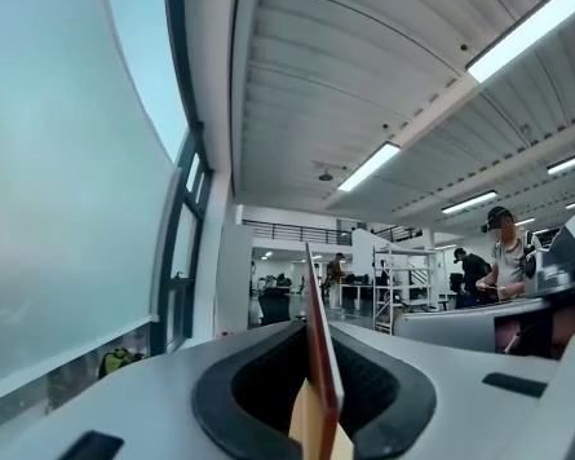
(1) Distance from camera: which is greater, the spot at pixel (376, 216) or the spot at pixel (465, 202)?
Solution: spot at pixel (376, 216)
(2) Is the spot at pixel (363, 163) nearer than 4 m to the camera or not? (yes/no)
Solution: yes
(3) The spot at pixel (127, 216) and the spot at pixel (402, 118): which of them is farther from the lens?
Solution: spot at pixel (402, 118)
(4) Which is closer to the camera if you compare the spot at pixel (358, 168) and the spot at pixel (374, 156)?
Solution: spot at pixel (374, 156)
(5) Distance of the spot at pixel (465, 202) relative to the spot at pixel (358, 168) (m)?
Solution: 2.41
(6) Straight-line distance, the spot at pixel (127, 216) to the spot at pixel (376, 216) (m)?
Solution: 4.49
